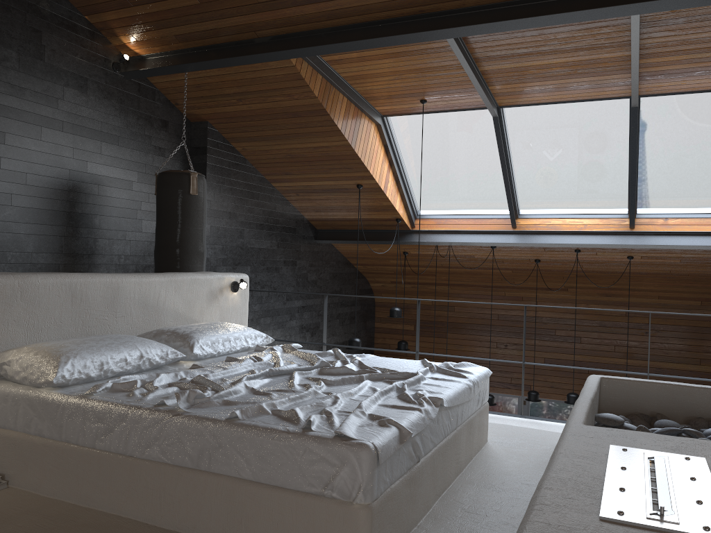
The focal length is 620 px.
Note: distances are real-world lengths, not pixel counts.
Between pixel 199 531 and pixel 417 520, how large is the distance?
0.82 m

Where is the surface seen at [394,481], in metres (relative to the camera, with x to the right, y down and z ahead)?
(0.14, 0.77, 2.18)

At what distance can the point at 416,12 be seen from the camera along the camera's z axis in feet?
14.4

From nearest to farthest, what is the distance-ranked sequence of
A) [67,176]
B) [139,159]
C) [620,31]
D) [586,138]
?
[620,31]
[67,176]
[139,159]
[586,138]

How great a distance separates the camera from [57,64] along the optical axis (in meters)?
4.88

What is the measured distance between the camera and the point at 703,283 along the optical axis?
7.91m

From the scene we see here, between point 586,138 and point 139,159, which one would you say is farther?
point 586,138

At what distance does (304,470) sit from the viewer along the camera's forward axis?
6.79ft

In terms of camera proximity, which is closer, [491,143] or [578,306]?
[491,143]

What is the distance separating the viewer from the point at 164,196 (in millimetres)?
5161

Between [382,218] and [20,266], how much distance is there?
4334mm

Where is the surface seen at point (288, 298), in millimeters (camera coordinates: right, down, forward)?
(-862, 423, 7922)

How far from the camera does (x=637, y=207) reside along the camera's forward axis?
697 cm

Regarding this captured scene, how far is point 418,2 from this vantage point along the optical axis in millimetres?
4299

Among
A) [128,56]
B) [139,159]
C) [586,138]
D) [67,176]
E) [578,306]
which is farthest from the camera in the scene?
[578,306]

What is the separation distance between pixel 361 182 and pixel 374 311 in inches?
156

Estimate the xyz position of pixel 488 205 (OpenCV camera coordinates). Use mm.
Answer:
(1648, -737, 7633)

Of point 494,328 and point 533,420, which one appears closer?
point 533,420

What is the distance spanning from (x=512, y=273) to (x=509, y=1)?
5187 millimetres

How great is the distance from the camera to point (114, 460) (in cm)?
241

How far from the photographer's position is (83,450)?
2481 mm

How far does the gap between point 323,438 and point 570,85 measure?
479 centimetres

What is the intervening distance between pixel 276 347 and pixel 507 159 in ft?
13.3
